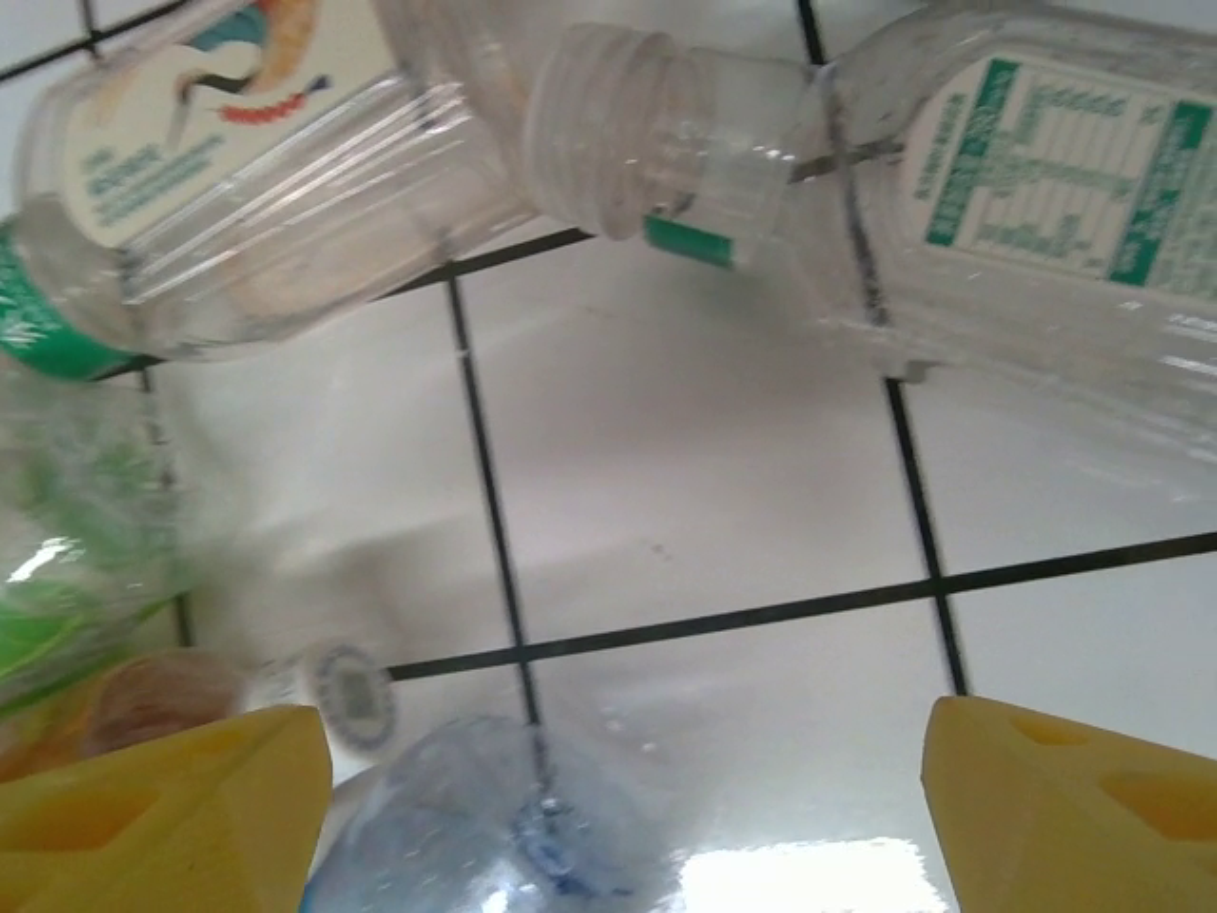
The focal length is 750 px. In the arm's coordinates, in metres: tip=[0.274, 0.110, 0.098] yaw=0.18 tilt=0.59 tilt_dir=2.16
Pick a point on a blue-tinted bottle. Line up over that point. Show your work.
Blue-tinted bottle: at (478, 820)
Where the gripper would land: (715, 633)
Gap right in the picture ≈ -0.045 m
Gap up in the picture ≈ -0.034 m
Picture right, in the arm's axes = (cos(yaw), sin(yaw)) = (cos(0.18), sin(0.18)) = (0.984, 0.179)
Picture up, in the arm's axes = (-sin(yaw), cos(yaw)) = (-0.179, 0.984)
Move = gap right × picture right + gap up × picture up = -0.045 × (0.984, 0.179) + (-0.034) × (-0.179, 0.984) = (-0.038, -0.042) m
Goal = tip + move = (0.274, 0.110) + (-0.038, -0.042) = (0.236, 0.068) m
Length of the move = √((-0.038)² + (-0.042)²) = 0.057 m
Lined up to begin with (within 0.02 m)? 0.057 ≥ 0.02, so no
